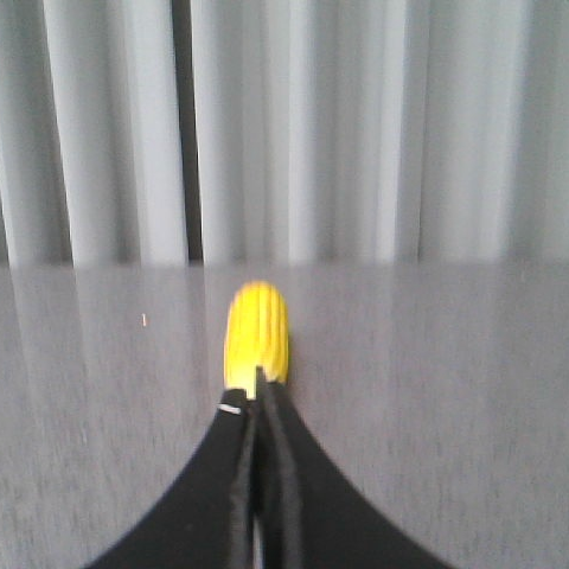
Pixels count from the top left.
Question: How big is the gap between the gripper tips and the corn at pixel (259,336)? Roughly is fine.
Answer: 12 inches from the fingertips.

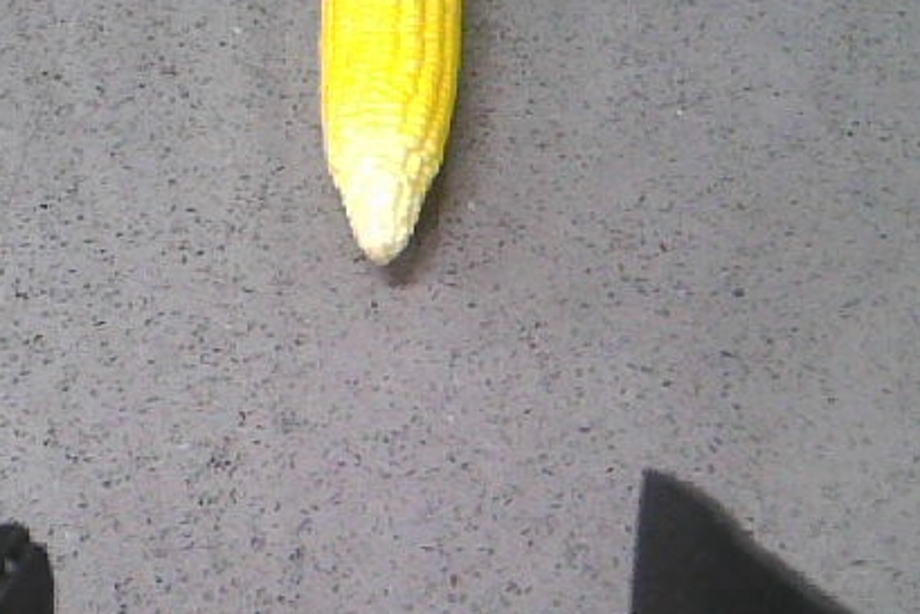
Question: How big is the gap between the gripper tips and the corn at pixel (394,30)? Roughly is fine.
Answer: 10 inches from the fingertips.

